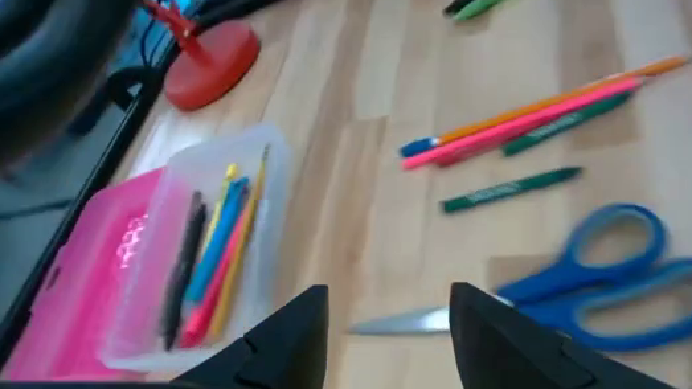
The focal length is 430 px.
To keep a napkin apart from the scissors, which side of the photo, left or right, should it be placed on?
left
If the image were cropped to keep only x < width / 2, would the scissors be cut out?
yes
